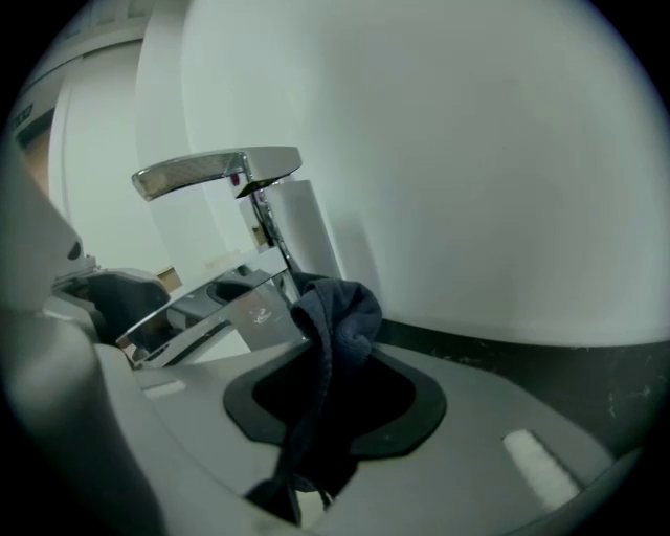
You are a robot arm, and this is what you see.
| can see the lever handle | Yes |
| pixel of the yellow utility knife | Can't see any yellow utility knife |
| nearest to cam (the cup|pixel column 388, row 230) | Not in the image |
